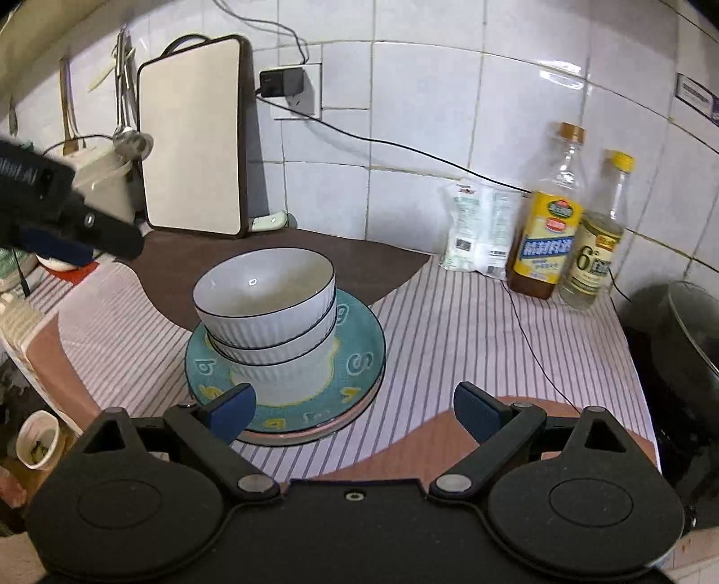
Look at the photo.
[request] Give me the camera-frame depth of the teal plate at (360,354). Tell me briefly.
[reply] Somewhere near 34.2 cm.
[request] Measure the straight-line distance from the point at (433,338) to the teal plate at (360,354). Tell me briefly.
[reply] About 11.0 cm, straight-line.
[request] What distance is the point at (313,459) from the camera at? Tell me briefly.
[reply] Roughly 28.6 cm from the viewpoint.
